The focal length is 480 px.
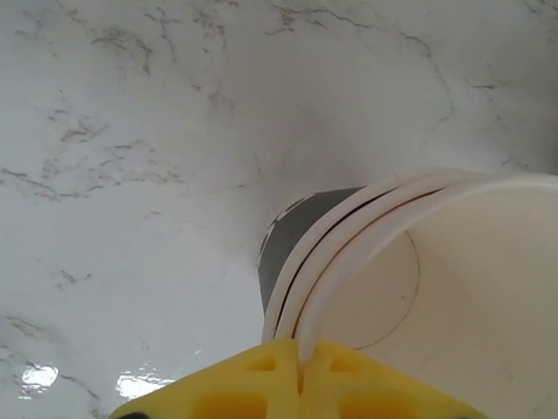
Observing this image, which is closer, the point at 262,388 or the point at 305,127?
the point at 262,388

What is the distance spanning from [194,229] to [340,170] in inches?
2.88

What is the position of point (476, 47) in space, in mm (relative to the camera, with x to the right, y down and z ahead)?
(97, -79, 230)

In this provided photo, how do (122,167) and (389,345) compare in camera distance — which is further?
(122,167)

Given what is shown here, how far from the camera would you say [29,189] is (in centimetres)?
20.0

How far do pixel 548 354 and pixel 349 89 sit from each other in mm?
143

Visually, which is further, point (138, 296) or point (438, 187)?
point (138, 296)

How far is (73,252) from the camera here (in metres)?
0.206

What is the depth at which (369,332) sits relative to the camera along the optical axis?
0.566ft

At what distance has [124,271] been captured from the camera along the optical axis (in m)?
0.211

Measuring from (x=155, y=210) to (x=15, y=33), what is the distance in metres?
0.089

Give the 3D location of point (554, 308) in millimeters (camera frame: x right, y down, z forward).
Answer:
(71, 25, 118)

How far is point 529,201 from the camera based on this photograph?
101 millimetres

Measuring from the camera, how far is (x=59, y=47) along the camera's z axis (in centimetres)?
19.6

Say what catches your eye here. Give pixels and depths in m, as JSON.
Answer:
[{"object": "lidless cups", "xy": [493, 293], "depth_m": 0.137}]

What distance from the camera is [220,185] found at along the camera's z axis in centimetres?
21.4

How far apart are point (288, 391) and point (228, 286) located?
0.501 ft

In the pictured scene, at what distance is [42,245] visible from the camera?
0.204 meters
